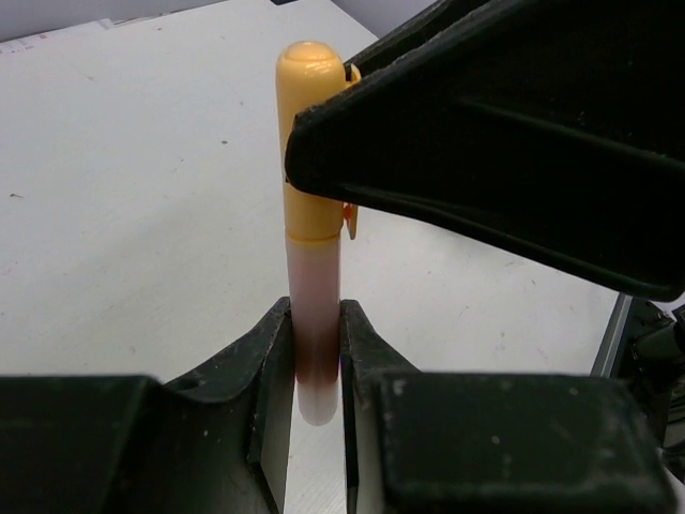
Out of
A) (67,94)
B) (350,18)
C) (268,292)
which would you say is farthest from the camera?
(350,18)

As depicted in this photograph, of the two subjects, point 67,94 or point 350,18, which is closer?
point 67,94

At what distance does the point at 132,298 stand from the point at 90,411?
356mm

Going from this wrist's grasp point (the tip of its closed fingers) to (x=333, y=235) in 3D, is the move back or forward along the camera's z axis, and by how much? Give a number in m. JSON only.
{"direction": "back", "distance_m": 0.047}

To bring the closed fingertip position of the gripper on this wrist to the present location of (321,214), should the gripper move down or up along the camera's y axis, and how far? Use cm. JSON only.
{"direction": "up", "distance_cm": 2.7}

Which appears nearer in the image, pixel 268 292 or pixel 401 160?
pixel 401 160

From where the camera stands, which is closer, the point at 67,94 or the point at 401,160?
the point at 401,160

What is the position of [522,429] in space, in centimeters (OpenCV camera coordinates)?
(1.4, 1.3, 3.2)

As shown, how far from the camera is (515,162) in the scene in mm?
77

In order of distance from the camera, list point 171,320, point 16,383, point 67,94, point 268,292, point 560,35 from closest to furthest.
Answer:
point 16,383 < point 560,35 < point 171,320 < point 268,292 < point 67,94

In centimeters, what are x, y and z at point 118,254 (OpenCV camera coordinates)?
(-19.1, -0.6, 37.0)

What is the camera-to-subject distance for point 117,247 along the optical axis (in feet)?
1.221

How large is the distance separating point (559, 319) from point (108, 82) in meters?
0.590

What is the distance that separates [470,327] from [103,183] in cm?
39.9

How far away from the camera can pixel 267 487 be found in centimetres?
7.2

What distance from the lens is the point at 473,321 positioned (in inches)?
17.98

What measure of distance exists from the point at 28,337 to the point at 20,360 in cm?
1.7

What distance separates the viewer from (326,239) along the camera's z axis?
101 millimetres

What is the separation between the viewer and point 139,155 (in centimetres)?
43.0

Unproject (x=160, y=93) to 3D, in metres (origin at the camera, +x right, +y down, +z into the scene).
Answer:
(-0.202, -0.194, 0.484)

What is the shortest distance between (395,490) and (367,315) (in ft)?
1.289

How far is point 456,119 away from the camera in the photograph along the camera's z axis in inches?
2.95

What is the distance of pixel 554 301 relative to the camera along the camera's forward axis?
51.4 cm

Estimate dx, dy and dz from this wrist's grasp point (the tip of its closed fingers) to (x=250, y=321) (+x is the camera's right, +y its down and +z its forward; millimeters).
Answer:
(-69, 38, 227)

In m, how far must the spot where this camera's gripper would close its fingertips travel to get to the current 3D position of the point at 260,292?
0.253

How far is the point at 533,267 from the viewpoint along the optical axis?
1.753 feet

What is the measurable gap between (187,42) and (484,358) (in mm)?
533
